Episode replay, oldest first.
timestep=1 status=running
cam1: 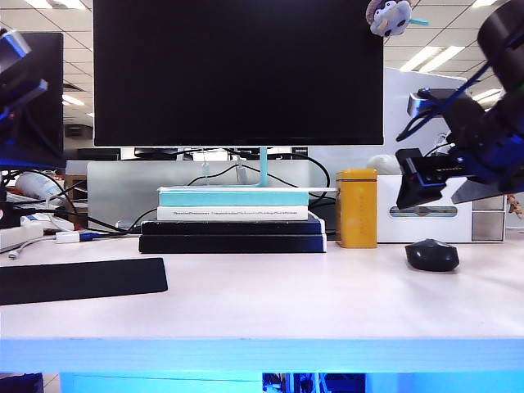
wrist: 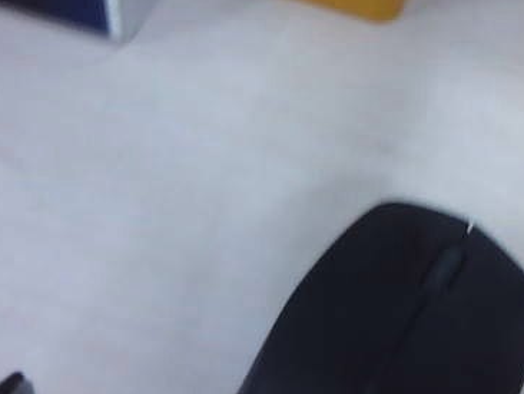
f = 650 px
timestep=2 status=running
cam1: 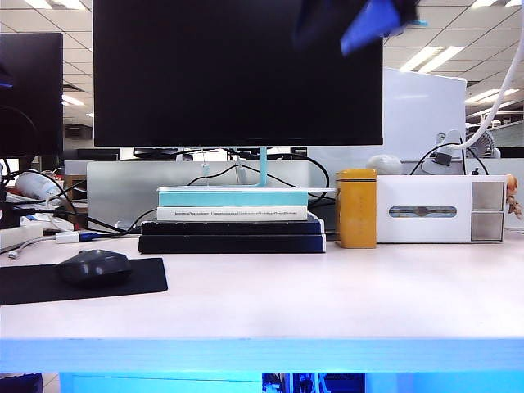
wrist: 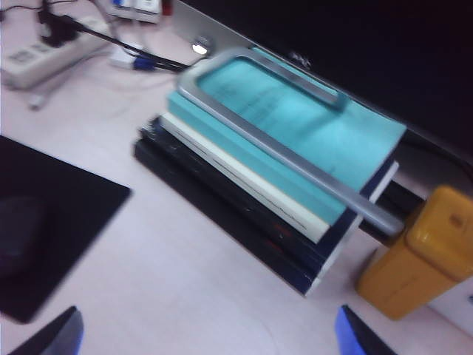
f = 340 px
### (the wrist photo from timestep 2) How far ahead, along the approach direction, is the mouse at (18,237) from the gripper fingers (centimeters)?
Approx. 19.0 cm.

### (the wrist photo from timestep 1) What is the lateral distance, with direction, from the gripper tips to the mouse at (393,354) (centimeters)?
Roughly 2.0 cm to the right for the mouse at (393,354).

